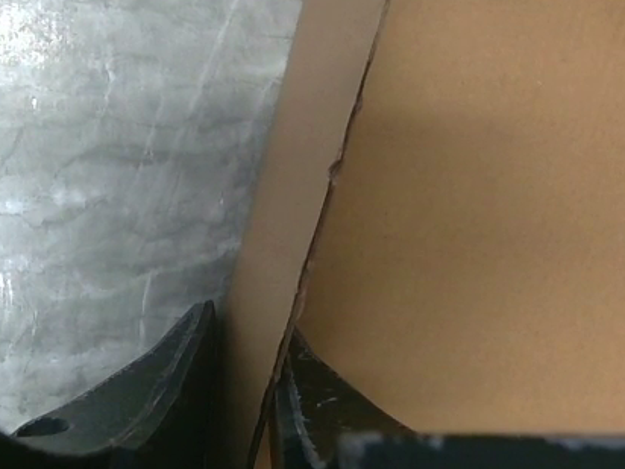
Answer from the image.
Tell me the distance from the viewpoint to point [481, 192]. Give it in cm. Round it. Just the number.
18
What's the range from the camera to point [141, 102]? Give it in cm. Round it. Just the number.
14
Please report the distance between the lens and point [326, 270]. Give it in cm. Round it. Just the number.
17
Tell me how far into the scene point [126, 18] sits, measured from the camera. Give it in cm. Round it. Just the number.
13
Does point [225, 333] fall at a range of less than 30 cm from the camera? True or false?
true
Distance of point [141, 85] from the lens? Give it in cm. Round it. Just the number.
14
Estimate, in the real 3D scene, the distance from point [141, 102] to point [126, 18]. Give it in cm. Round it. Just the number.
2
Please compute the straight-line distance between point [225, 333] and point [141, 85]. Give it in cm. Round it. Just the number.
6
